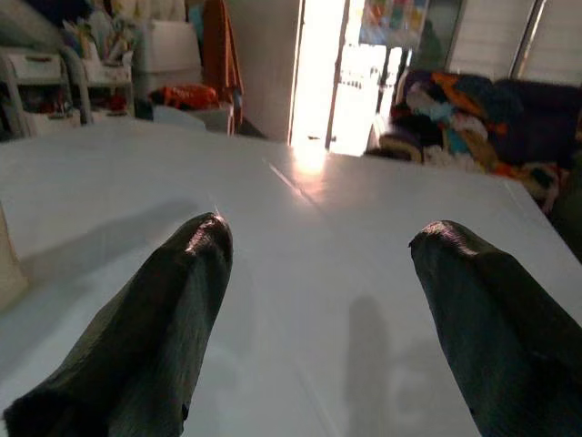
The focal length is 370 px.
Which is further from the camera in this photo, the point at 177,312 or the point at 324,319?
the point at 324,319

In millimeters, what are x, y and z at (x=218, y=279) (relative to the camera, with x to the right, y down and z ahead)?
(-17, 15, 87)

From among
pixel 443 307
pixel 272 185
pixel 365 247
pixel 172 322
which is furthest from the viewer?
pixel 272 185

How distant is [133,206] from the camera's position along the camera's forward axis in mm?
409

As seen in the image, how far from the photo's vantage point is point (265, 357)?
0.236 m

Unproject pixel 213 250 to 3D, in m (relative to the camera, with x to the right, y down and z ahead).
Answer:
(-0.017, 0.008, 0.085)

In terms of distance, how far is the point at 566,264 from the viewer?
1.305 feet

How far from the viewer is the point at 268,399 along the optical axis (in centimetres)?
21.1

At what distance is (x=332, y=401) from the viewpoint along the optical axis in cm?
21.4

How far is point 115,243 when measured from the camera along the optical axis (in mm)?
340

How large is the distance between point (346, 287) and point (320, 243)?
2.91 inches

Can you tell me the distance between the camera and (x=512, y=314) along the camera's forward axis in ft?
0.209

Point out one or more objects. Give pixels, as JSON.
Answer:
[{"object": "doorway", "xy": [342, 65]}]

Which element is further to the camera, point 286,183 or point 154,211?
point 286,183

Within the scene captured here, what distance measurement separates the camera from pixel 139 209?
40.4 centimetres

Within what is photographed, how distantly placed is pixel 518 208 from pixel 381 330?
1.298 feet

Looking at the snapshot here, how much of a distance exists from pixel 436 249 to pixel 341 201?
39.7cm

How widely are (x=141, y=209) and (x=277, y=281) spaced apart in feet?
0.627
